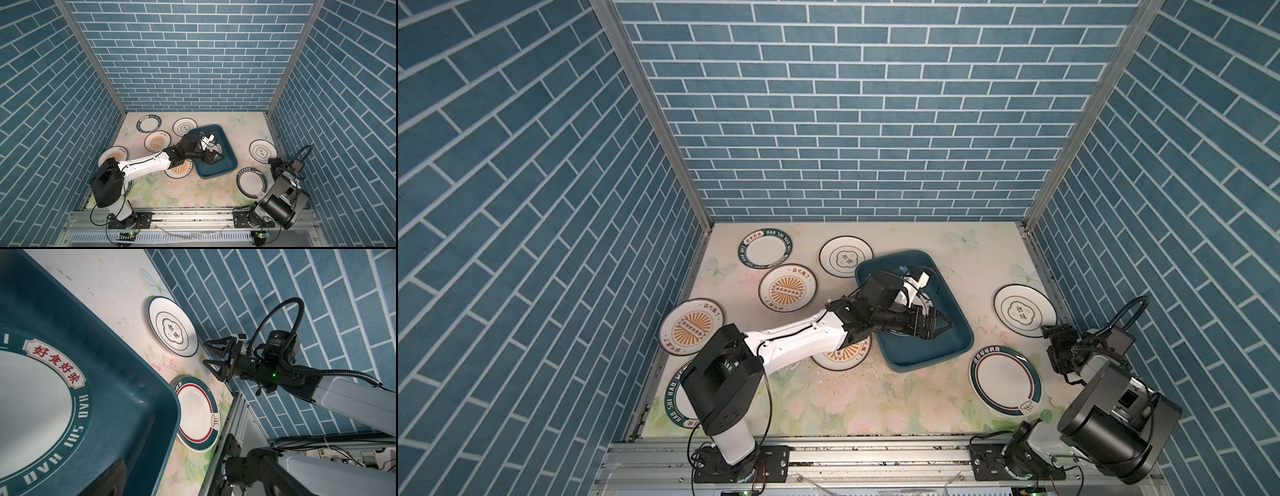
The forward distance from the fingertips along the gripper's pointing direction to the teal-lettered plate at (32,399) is 0.081 m.
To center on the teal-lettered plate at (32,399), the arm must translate left.
